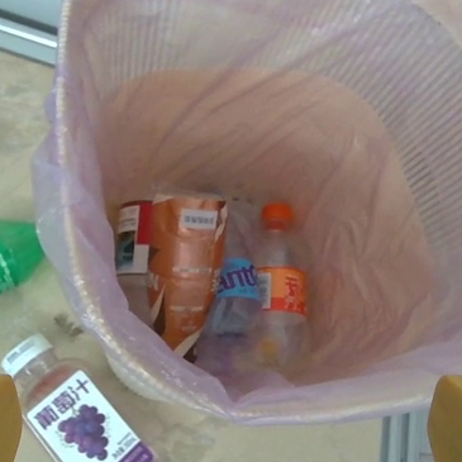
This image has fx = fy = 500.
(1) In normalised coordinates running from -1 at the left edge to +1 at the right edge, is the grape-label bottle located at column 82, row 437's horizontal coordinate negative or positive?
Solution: Negative
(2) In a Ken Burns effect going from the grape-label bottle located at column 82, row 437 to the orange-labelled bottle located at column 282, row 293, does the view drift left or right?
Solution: Right
